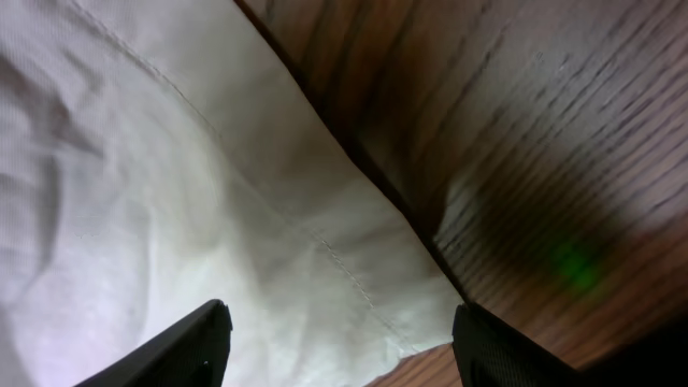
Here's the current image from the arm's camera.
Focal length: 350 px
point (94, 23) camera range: 8.7 centimeters
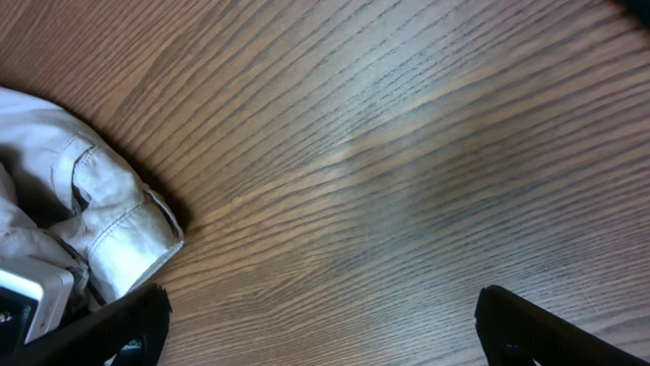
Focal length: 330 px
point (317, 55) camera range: 20.6 centimeters
